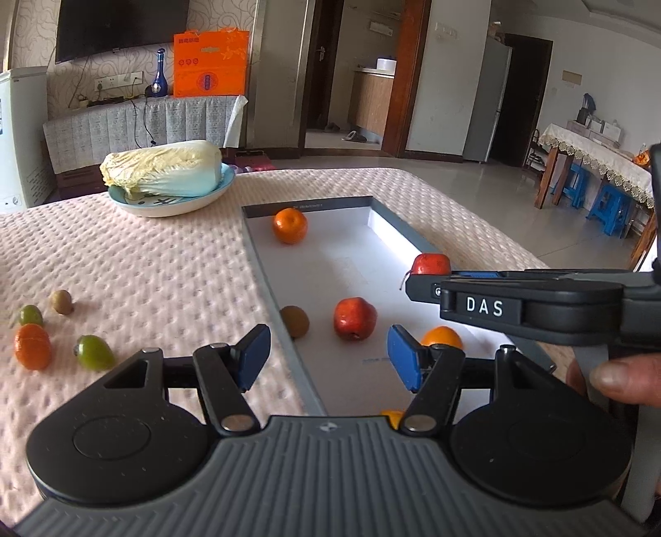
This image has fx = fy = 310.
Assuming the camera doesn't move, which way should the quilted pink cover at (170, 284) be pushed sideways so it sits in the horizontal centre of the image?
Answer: Right.
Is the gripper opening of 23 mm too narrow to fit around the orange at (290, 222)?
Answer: Yes.
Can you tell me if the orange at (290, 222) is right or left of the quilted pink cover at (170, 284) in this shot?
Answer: Right.
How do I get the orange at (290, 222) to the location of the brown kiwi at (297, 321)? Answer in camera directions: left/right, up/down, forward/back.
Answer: Right 18 mm, down 88 mm, back 102 mm.
